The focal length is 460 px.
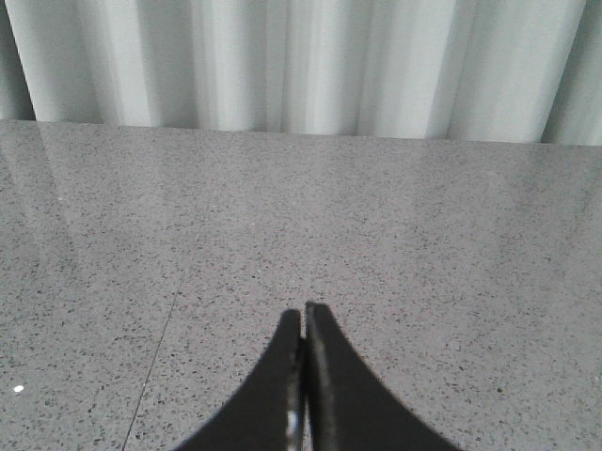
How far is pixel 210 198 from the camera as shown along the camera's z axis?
507 mm

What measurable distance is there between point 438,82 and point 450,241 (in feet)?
0.92

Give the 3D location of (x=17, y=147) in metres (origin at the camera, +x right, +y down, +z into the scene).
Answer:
(-0.352, -0.084, 0.587)

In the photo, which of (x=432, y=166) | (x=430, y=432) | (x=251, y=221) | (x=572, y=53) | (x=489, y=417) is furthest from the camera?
(x=572, y=53)

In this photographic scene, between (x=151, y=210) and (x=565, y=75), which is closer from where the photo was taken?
(x=151, y=210)

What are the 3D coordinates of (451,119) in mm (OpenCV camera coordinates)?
(232, -144, 705)

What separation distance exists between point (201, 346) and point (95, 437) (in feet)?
0.28

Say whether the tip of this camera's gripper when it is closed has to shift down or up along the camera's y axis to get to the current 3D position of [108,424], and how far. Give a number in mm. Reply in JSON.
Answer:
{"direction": "down", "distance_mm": 96}

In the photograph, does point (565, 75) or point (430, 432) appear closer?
point (430, 432)

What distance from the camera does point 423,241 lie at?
45.9 centimetres

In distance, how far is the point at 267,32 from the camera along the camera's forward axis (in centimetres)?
62.7

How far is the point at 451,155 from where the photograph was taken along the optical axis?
63.0 cm

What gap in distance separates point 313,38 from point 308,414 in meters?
0.59

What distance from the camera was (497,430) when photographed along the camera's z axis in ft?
0.96

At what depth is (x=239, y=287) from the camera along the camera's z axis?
0.39 meters

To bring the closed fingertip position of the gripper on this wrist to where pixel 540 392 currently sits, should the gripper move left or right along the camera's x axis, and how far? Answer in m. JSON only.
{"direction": "right", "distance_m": 0.163}

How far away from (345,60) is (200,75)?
0.20 metres

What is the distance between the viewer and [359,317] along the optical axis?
36.9cm

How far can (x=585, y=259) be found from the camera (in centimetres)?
44.8

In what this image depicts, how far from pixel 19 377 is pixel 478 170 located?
20.90 inches

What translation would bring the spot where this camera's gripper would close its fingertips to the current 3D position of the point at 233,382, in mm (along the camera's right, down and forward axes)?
(-46, 81, 196)

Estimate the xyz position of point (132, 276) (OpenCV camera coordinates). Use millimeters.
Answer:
(-141, 53, 396)

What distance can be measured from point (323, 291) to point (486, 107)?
44.5 centimetres

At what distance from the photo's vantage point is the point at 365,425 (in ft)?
0.22

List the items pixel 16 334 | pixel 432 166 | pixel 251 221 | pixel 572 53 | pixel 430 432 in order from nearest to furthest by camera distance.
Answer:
pixel 430 432 → pixel 16 334 → pixel 251 221 → pixel 432 166 → pixel 572 53

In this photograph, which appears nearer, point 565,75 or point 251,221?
point 251,221

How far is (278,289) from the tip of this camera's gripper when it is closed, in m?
0.28
